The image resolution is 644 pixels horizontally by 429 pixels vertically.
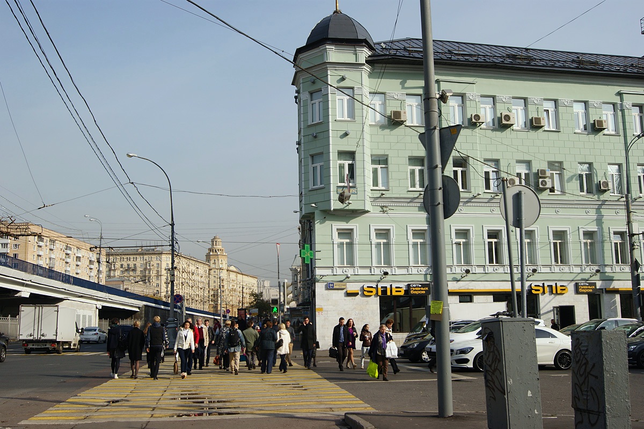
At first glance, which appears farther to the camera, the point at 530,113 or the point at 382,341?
the point at 530,113

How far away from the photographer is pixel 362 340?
22500 mm

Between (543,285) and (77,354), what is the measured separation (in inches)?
1059

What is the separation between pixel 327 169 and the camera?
35125 millimetres

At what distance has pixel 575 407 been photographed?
6.50 meters

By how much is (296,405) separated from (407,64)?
27.9 metres

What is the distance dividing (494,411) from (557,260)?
32.6m

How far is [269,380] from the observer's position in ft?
59.6

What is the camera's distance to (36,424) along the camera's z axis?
1040 centimetres

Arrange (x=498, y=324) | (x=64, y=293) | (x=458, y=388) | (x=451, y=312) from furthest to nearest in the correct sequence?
(x=64, y=293), (x=451, y=312), (x=458, y=388), (x=498, y=324)

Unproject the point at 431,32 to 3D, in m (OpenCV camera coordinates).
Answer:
(1.75, -2.91, 10.05)

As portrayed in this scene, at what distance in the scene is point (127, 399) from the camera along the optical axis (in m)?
13.7

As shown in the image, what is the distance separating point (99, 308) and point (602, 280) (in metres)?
51.9

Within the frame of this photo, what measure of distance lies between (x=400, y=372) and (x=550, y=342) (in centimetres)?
488

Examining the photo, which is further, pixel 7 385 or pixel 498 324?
pixel 7 385

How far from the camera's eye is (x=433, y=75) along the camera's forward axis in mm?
10094

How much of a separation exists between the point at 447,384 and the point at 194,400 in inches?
249

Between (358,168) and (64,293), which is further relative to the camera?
(64,293)

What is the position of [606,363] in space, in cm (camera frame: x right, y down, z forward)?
(277, 144, 611)

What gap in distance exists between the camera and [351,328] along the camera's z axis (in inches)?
881

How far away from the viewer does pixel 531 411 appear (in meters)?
7.18

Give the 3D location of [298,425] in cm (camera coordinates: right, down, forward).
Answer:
(-38, 336, 1000)

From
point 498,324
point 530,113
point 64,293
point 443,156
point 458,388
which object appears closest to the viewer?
point 498,324
